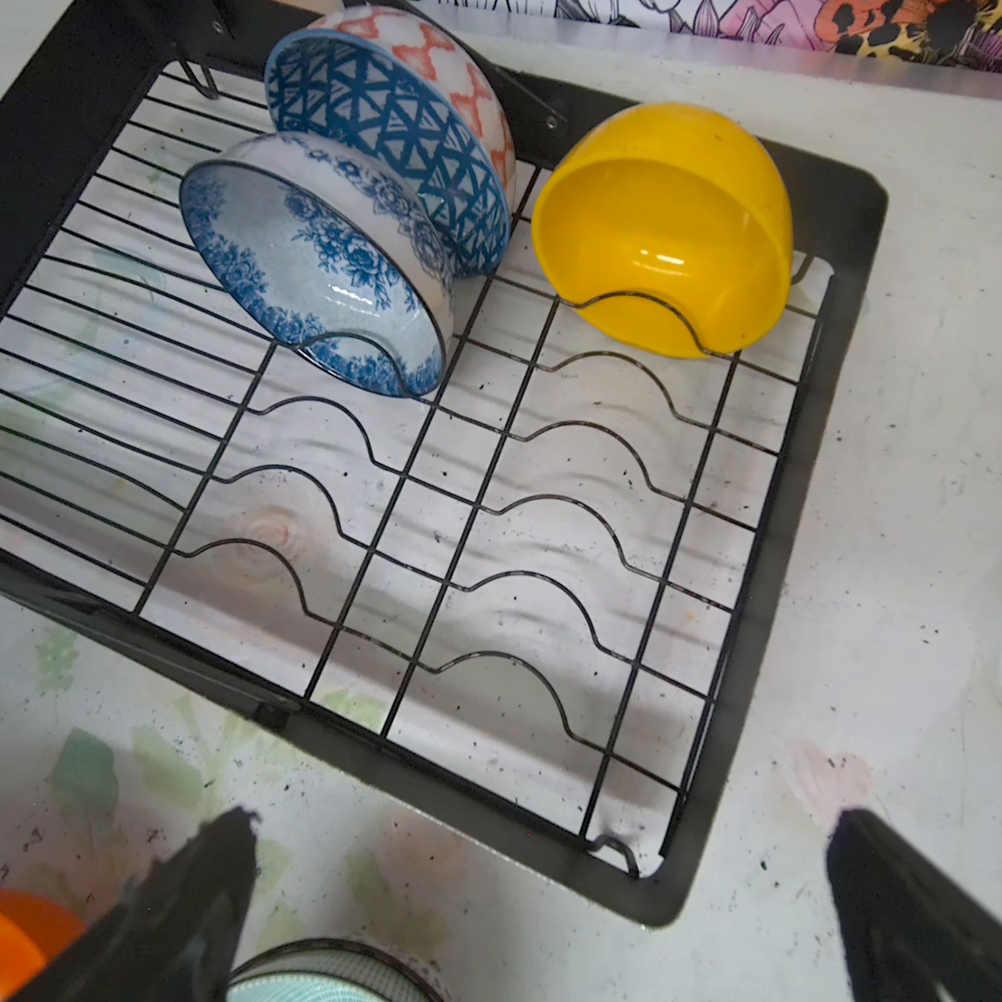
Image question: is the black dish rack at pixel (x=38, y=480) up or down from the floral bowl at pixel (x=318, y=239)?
Down
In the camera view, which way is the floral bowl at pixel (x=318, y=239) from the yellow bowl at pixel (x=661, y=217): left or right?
Left
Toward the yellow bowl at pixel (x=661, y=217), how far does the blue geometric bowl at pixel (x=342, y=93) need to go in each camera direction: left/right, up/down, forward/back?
Right 13.0 cm / down 2.8 cm / forward 3.5 cm
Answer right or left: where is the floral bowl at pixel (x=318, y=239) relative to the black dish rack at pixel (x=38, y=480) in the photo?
Right
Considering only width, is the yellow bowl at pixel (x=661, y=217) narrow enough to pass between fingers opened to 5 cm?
No
